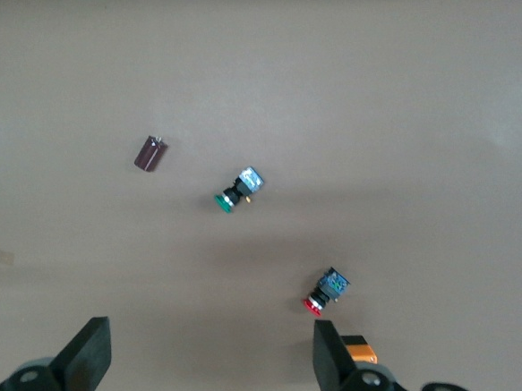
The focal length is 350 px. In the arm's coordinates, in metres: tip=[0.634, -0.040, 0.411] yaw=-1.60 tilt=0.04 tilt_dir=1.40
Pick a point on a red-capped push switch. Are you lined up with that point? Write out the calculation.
Red-capped push switch: pixel (325, 292)
Where the gripper would land: (237, 209)
Offset right in the picture: about 0.142 m
Offset up in the picture: about -0.135 m
Picture right, in the arm's axes = (cos(yaw), sin(yaw)) = (cos(-1.60), sin(-1.60)) = (-0.029, -1.000)
Picture up, in the arm's axes = (-sin(yaw), cos(yaw)) = (1.000, -0.029)
Move = offset right * picture right + offset up * picture up = 0.142 * (-0.029, -1.000) + (-0.135) * (1.000, -0.029) = (-0.139, -0.138) m
Target = tip + move = (0.634, -0.040) + (-0.139, -0.138) = (0.495, -0.178) m
Distance to move = sqrt((-0.139)^2 + (-0.138)^2) = 0.196 m
Lined up (within 0.02 m)? 0.196 >= 0.02, so no
